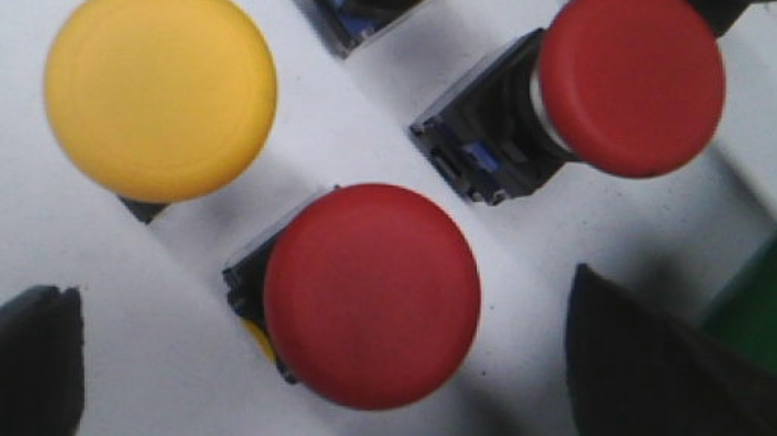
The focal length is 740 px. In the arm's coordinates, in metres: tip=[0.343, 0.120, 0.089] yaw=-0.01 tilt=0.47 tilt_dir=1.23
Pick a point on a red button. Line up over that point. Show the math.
Red button: pixel (371, 275)
Where the gripper would land: (314, 367)
Error right in the image: about 0.009 m
Error up in the image: about 0.015 m
Image right, in the arm's axes = (cos(yaw), sin(yaw)) = (cos(-0.01), sin(-0.01)) = (1.000, -0.010)
Image up, in the arm's axes = (-sin(yaw), cos(yaw)) = (0.010, 1.000)
Move = error right * image right + error up * image up = 0.009 * (1.000, -0.010) + 0.015 * (0.010, 1.000) = (0.009, 0.015) m
New position = tip + move = (0.343, 0.120) + (0.009, 0.015) = (0.352, 0.135) m
Length of the move = sqrt(0.009^2 + 0.015^2) = 0.017 m
Already lined up (within 0.02 m)? 0.017 < 0.02, so yes
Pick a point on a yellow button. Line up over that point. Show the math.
Yellow button: pixel (160, 79)
Where the gripper would land: (314, 367)
Error right in the image: about -0.028 m
Error up in the image: about 0.047 m
Image right, in the arm's axes = (cos(yaw), sin(yaw)) = (cos(-0.01), sin(-0.01)) = (1.000, -0.010)
Image up, in the arm's axes = (-sin(yaw), cos(yaw)) = (0.010, 1.000)
Move = error right * image right + error up * image up = -0.028 * (1.000, -0.010) + 0.047 * (0.010, 1.000) = (-0.028, 0.047) m
New position = tip + move = (0.343, 0.120) + (-0.028, 0.047) = (0.315, 0.167) m
Length of the move = sqrt((-0.028)^2 + 0.047^2) = 0.055 m
Already lined up (within 0.02 m)? 0.055 >= 0.02, so no
